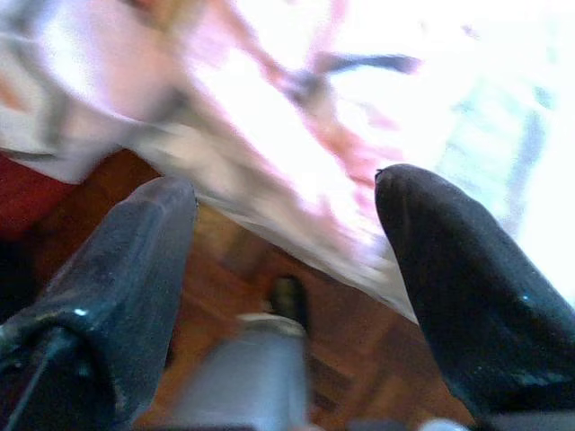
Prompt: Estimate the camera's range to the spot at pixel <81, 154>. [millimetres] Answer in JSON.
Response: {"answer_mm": 275}

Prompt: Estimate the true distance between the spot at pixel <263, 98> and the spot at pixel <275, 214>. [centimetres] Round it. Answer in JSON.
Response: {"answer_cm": 10}

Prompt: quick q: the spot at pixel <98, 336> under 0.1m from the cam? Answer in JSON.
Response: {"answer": true}

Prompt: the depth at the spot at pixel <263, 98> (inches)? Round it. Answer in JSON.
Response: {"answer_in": 8}

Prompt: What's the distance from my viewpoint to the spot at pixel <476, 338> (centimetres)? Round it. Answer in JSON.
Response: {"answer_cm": 6}

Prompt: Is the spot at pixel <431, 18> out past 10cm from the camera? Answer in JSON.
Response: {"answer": true}

